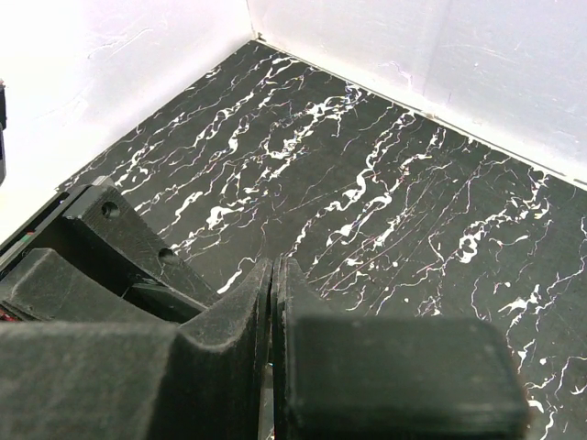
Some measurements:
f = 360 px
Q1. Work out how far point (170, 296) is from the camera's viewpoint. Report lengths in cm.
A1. Somewhere near 16 cm.

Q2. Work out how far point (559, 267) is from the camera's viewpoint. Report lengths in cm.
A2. Somewhere near 44 cm.

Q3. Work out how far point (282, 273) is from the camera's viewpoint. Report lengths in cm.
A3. Somewhere near 12 cm.

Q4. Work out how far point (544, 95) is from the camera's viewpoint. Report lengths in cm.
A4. Somewhere near 48 cm.

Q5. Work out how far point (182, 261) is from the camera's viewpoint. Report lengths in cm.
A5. Somewhere near 17 cm.

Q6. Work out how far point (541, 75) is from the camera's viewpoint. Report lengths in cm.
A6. Somewhere near 47 cm.

